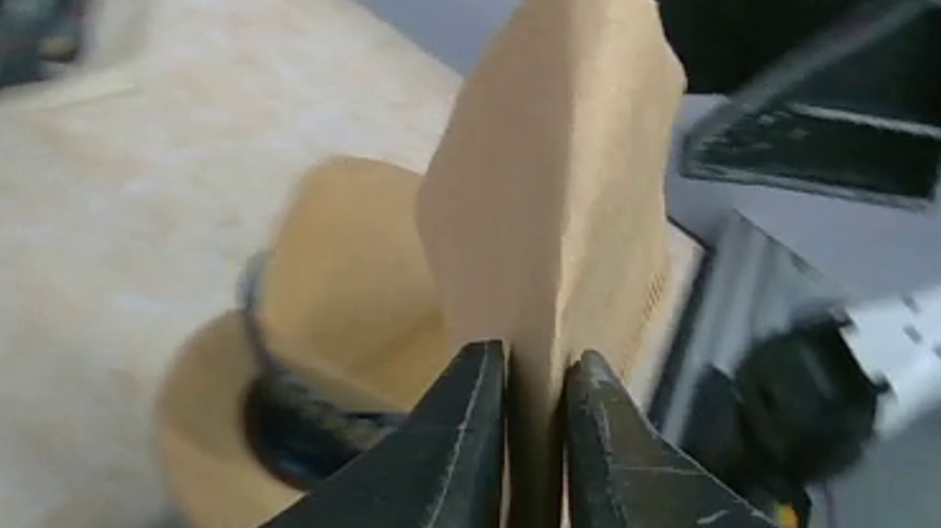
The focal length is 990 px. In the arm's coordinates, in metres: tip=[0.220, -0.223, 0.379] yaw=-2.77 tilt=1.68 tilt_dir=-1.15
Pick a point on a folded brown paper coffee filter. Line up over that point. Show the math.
Folded brown paper coffee filter: pixel (559, 184)
Where the gripper would land: (529, 375)
Gap right in the picture ≈ -0.008 m (as if seen from straight overhead; perspective puts the point's pixel right of the landing spot)
Gap up in the picture ≈ 0.014 m
Picture right, in the arm's axes = (cos(yaw), sin(yaw)) = (cos(-2.77), sin(-2.77)) = (-0.932, -0.363)
Picture up, in the arm's axes = (-sin(yaw), cos(yaw)) = (0.363, -0.932)
Move = gap right × picture right + gap up × picture up = -0.008 × (-0.932, -0.363) + 0.014 × (0.363, -0.932) = (0.013, -0.010) m
Target = tip + move = (0.220, -0.223) + (0.013, -0.010) = (0.233, -0.233) m
Distance to move = √(0.013² + (-0.010)²) = 0.016 m
Lined up before the move (within 0.02 m)? 0.016 < 0.02, so yes
